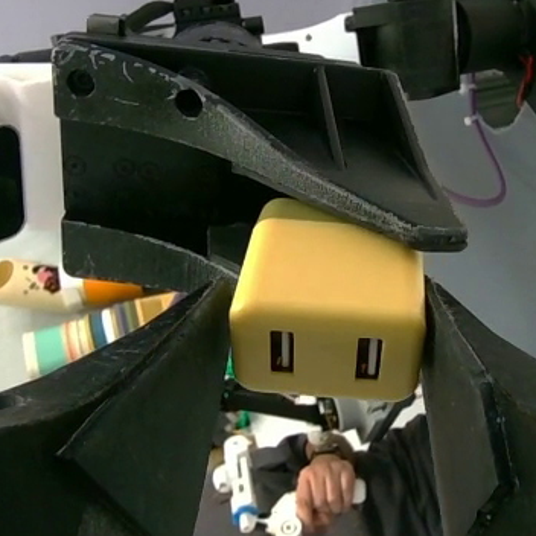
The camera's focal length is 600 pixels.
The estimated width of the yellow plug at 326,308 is 0.04 m.
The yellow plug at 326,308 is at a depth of 0.12 m.
